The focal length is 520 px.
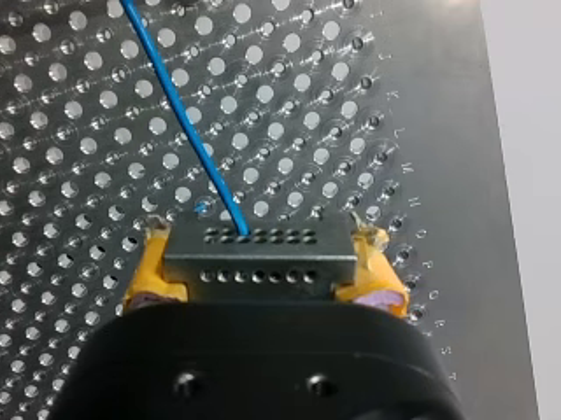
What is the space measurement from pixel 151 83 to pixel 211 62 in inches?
1.31

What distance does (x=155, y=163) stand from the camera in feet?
0.941

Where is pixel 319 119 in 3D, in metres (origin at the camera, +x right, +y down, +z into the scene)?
(0.021, -0.048, 0.279)

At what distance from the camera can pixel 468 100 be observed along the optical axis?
0.277m

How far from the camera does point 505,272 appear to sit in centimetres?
30.9

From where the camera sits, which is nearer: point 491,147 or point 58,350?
point 491,147

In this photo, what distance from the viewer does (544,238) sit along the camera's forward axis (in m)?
0.310

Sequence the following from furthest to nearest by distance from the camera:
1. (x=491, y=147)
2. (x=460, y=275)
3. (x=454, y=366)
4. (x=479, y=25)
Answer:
(x=454, y=366) > (x=460, y=275) > (x=491, y=147) > (x=479, y=25)

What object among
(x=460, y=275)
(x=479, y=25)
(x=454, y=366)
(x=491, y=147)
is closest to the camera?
(x=479, y=25)

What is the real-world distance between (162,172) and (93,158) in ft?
0.125

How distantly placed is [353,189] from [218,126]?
82mm

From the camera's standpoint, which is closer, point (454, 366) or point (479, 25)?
point (479, 25)

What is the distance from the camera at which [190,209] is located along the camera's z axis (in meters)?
0.296

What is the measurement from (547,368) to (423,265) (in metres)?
0.113

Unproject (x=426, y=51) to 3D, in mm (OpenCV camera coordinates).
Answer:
(73, -80, 269)

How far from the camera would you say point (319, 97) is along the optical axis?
27.6 centimetres

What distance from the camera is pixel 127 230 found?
29.9 centimetres

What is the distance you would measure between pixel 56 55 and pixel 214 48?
0.267 ft

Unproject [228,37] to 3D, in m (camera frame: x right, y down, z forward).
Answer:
(-0.026, -0.087, 0.265)

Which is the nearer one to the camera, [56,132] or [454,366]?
[56,132]

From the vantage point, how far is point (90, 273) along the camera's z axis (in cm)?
30.9

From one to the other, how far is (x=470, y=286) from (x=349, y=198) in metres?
0.090

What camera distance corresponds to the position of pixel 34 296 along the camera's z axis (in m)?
0.313
